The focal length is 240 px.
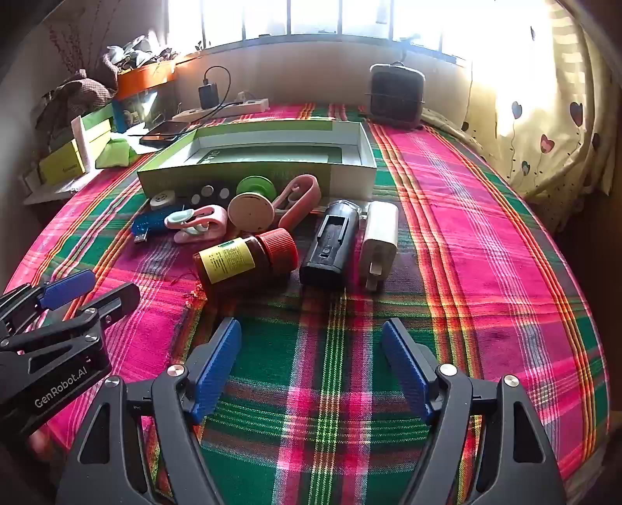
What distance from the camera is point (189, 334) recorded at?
0.119 metres

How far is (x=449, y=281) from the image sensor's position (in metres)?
0.145

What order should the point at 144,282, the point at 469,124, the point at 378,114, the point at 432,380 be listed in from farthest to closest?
the point at 469,124
the point at 378,114
the point at 144,282
the point at 432,380

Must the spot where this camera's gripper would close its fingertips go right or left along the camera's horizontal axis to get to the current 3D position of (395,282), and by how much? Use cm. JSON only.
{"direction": "right", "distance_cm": 5.4}

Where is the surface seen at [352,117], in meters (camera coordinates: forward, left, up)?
(0.440, -0.093, 0.306)

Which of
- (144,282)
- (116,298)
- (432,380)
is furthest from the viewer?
(144,282)

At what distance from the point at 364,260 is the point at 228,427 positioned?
0.114 meters

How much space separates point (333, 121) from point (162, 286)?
10.94 inches

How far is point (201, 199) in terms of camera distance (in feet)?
0.606

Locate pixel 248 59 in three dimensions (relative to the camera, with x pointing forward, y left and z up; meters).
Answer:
(0.493, 0.177, 0.583)

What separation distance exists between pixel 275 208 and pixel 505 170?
0.564 m

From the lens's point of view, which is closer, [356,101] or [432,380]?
[432,380]

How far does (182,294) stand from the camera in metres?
0.138

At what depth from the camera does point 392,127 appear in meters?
0.403

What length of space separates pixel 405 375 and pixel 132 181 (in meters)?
0.382

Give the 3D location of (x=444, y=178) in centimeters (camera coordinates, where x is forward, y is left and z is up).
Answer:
(25.3, -16.9, 10.4)

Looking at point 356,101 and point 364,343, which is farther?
point 356,101

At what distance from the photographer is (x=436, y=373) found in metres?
0.068

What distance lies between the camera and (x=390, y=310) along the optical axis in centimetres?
12.9

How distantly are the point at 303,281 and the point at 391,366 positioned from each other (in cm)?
7.0

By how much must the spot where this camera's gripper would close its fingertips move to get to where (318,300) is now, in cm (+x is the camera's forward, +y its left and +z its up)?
(0.7, -0.4, 1.4)

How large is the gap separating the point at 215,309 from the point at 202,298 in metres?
0.013

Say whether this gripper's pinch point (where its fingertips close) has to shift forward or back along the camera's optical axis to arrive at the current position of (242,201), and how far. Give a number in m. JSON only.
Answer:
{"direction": "forward", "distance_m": 0.030}

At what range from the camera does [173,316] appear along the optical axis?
0.127 metres

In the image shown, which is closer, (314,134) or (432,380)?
(432,380)

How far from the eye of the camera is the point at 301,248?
16.7 centimetres

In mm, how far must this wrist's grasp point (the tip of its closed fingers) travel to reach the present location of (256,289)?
40
